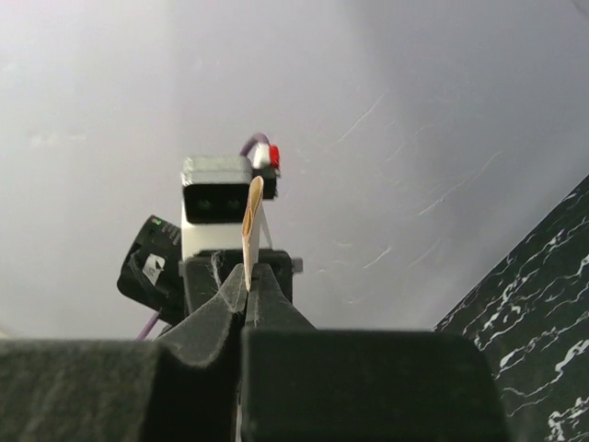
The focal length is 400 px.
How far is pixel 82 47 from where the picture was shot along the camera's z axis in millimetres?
580

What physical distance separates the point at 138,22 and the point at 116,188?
0.258m

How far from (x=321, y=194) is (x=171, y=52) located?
32.0cm

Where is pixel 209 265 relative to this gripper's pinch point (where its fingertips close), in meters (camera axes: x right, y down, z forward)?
(-0.034, 0.007, 0.083)

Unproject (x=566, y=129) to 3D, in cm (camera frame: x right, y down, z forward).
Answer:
(43.6, -14.7, 66.2)

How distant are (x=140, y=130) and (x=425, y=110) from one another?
0.451m

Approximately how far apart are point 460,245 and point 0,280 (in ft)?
2.706

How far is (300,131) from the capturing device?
636 mm

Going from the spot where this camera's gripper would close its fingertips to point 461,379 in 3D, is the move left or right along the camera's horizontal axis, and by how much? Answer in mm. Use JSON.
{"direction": "right", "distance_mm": 29}

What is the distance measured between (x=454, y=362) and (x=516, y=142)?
0.731m

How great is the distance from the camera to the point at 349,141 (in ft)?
2.116

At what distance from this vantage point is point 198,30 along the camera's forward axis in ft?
1.911

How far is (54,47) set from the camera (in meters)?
0.578

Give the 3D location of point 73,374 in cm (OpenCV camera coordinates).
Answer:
(-1.8, 1.2, 3.0)

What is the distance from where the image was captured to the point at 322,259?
705mm

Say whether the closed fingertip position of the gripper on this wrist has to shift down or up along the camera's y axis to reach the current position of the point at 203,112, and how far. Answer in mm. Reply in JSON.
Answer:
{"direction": "up", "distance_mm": 188}

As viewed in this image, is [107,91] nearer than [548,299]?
No

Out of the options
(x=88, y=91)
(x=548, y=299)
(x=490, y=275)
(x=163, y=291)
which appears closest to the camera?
(x=163, y=291)

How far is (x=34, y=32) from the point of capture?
0.570 meters

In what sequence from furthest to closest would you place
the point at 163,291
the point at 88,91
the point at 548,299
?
the point at 88,91, the point at 548,299, the point at 163,291

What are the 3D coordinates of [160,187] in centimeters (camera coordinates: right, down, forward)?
(-22.3, -5.6, 65.2)

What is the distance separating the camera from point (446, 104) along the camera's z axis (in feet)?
2.090

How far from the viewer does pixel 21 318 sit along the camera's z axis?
0.710 m

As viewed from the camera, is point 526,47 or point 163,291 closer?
point 163,291

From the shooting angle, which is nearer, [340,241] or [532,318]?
[532,318]

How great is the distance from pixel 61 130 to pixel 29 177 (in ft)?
0.328

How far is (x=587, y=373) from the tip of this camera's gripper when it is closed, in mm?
484
